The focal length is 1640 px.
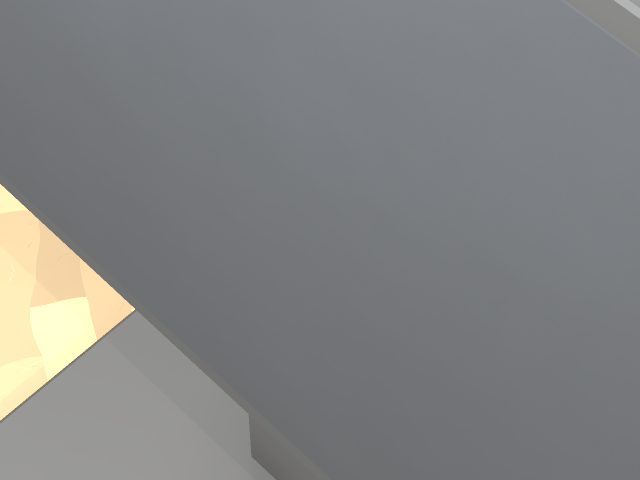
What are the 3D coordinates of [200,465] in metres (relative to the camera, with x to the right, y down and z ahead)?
(-0.047, 0.088, 0.642)

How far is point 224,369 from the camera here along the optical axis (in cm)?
56.4

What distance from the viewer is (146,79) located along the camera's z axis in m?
0.451

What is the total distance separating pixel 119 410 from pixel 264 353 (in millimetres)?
149

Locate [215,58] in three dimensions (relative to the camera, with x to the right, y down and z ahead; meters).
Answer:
(-0.026, -0.045, 0.408)

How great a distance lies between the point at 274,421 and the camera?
55.9cm

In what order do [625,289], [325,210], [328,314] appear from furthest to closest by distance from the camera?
[328,314]
[325,210]
[625,289]

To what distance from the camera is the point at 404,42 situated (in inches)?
13.19

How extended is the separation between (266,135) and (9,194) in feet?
1.078

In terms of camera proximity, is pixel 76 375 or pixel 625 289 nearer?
pixel 625 289

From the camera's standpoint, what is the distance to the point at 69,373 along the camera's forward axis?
0.663 m

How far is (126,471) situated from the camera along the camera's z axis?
64.1cm

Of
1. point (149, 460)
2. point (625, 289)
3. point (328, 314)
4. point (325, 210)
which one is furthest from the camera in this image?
point (149, 460)

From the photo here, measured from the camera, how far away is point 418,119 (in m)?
0.351

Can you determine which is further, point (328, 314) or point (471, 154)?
point (328, 314)

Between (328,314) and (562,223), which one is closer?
(562,223)

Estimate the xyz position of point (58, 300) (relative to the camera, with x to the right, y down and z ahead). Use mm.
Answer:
(-110, 25, 692)

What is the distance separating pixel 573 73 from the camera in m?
0.298

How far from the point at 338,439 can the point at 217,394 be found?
0.474 ft

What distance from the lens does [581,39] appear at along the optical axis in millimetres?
289

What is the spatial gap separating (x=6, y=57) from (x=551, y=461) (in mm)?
227

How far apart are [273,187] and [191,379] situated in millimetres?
243

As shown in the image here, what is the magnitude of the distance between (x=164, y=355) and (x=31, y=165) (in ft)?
0.393
